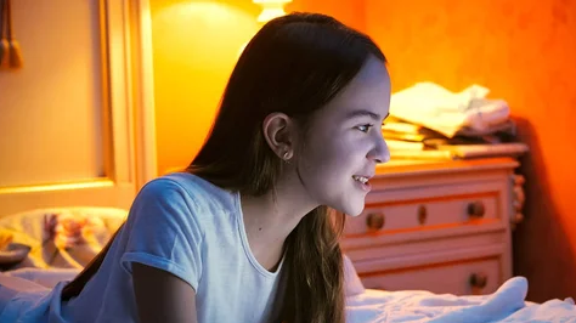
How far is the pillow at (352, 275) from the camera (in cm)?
198.7
